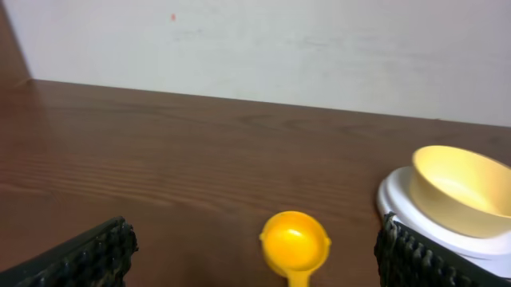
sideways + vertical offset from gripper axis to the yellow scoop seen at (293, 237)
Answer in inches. The gripper should go 1.5 inches right and 5.4 inches down.
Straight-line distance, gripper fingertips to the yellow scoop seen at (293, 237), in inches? Looks like 7.6 inches.
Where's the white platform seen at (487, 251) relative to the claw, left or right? Easy: right.
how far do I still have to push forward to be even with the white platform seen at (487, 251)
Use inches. Something like 4.4 inches.
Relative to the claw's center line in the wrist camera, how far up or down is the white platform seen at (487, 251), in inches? Shift 5.3 inches down to line up.
